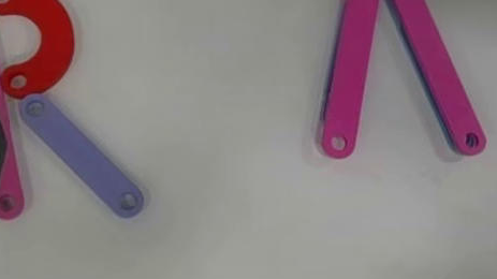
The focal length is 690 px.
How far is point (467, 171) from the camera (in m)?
0.426
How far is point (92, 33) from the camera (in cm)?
40.1
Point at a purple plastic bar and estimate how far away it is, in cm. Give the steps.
Position in the image: (63, 137)
Opposite edges: (24, 98), (138, 212)
Span in pixels = sqrt((138 - 24)**2 + (212 - 98)**2) = 161 px
Actual span ~ 8.8 cm
Distance = focal length * actual span / span in pixels = 690 * 8.8 / 161 = 37.7 cm
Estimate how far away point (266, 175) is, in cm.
40.1
